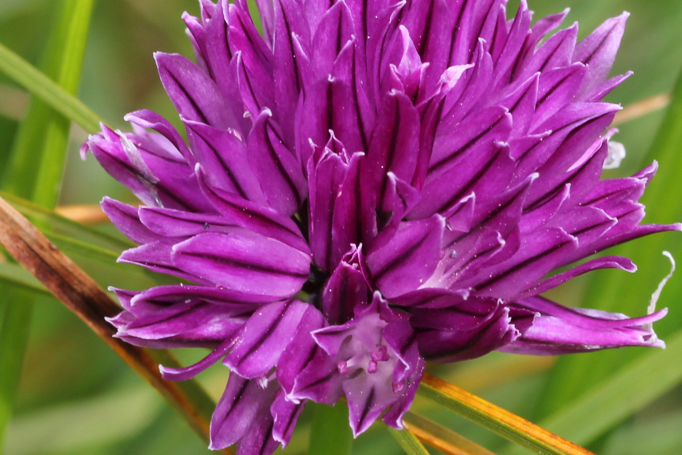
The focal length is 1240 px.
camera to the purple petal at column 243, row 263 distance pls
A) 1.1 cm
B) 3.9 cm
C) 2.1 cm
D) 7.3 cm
D) 7.3 cm
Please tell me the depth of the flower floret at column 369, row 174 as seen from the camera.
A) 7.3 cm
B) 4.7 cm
A) 7.3 cm
